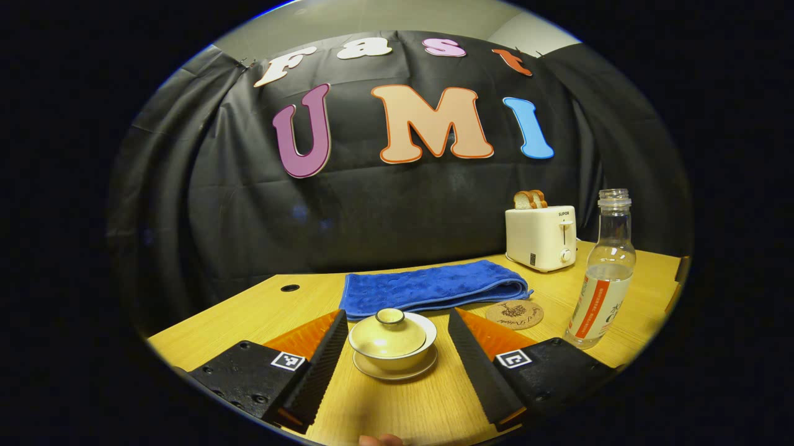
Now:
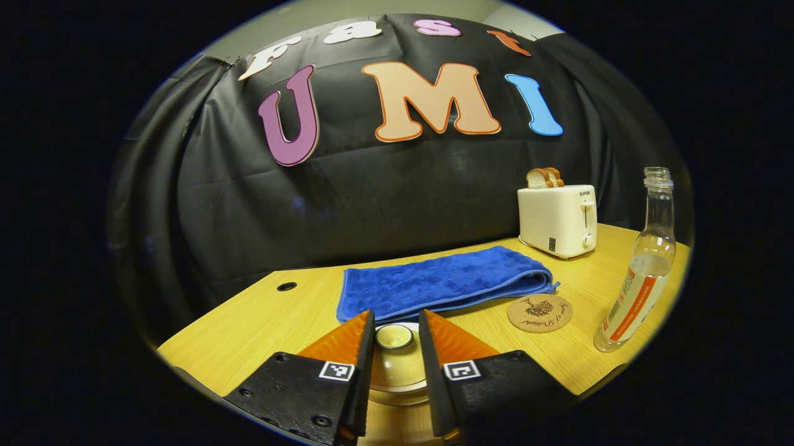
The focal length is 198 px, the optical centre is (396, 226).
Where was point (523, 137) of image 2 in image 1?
[515, 160]
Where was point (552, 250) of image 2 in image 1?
[532, 264]
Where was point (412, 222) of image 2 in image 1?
[408, 236]
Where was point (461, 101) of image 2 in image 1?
[459, 126]
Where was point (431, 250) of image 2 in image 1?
[424, 263]
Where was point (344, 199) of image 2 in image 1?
[348, 212]
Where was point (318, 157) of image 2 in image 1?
[327, 172]
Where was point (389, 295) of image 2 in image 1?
[385, 296]
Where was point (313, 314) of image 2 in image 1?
[316, 311]
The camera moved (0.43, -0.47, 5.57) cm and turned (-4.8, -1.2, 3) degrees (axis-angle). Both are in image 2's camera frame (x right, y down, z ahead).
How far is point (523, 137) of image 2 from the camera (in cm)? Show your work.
Same point in image 1: (515, 160)
Lens distortion: too large to triangulate
Estimated depth ≈ 43.3 cm
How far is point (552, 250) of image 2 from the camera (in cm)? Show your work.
Same point in image 1: (532, 264)
Lens distortion: too large to triangulate
Estimated depth ≈ 31.5 cm
